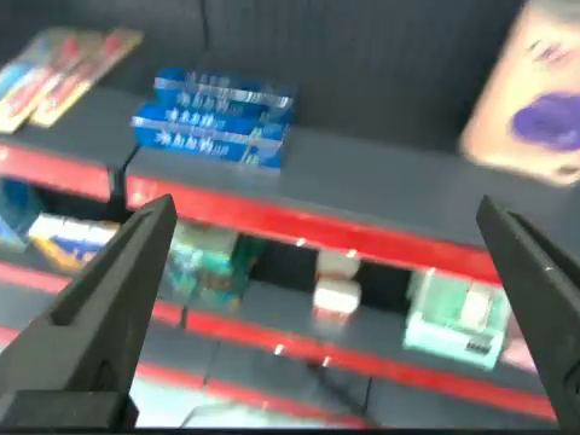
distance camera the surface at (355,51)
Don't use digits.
sixty-two centimetres
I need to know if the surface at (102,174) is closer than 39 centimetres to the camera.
no
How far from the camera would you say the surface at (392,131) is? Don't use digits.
fifty-five centimetres
